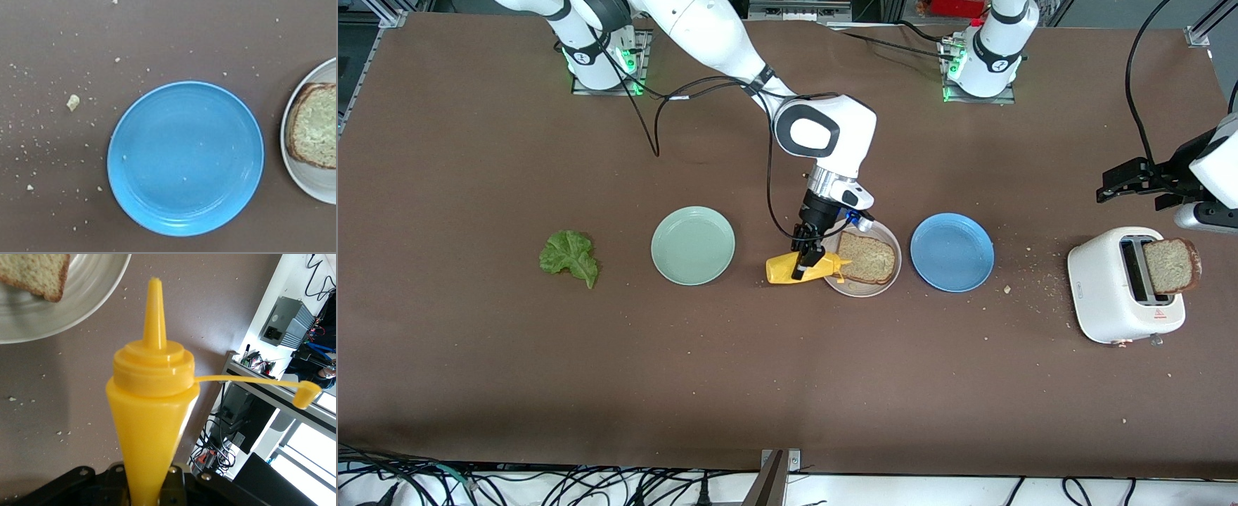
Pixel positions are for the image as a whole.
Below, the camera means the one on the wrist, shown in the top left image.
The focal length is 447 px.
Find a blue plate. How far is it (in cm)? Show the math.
Pixel: (186, 158)
Edge pixels: (107, 158), (263, 158)
Apparent size = 263 − 107 = 156 px
Real size ≈ 19.8 cm
Distance from the camera = focal length × real size / apparent size = 447 × 19.8 / 156 = 56.7 cm
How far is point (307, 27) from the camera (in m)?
0.56
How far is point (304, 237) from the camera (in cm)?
61.2
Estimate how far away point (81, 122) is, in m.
0.56
